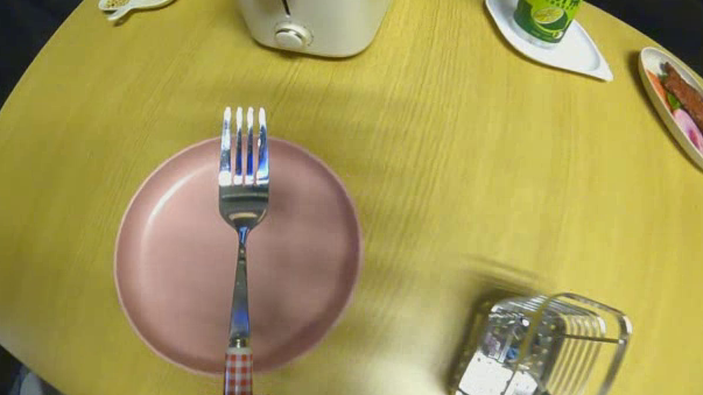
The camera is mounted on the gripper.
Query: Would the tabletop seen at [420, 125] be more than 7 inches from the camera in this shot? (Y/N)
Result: Y
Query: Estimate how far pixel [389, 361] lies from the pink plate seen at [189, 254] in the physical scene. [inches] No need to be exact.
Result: It's about 7 inches.
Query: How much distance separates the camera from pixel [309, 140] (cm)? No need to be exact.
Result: Roughly 33 centimetres from the viewpoint.
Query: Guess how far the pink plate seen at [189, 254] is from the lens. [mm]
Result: Estimated at 286 millimetres.
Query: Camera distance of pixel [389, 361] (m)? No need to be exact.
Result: Its depth is about 0.26 metres.
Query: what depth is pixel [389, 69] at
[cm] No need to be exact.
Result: I'd say 36 centimetres.
